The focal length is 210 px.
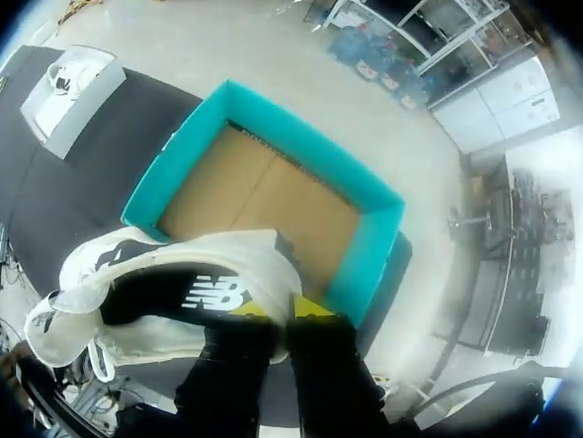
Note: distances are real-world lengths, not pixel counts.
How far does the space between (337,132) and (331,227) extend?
123.1 cm

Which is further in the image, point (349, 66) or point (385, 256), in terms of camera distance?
point (349, 66)

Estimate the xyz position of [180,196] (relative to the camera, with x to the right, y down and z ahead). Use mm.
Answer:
(-223, -46, 376)

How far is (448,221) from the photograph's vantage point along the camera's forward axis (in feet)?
6.020

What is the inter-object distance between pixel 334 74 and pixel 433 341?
293.6 cm

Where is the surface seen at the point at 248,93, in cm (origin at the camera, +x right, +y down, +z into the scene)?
(-7.0, -21.0, 29.8)

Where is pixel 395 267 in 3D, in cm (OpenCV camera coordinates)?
(30.1, 13.9, 53.6)

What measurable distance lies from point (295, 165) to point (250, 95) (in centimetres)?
19.4

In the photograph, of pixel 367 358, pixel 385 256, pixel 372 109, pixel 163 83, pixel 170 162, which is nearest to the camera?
pixel 170 162

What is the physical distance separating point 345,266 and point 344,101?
1.592m

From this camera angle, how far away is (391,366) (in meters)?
1.415

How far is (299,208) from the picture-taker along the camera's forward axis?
1.504 feet

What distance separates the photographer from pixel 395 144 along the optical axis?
1670 mm

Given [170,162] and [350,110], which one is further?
[350,110]

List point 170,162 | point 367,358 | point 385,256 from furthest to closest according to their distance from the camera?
point 367,358
point 385,256
point 170,162

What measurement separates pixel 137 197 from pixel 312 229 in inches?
13.82

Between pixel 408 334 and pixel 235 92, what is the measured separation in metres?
2.129

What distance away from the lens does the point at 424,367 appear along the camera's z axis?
1.568 meters

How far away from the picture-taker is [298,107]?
4.580 feet

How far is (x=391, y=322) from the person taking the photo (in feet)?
4.748

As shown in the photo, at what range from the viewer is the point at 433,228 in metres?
1.724

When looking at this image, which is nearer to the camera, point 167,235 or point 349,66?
point 167,235

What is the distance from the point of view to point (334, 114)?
1.487 meters
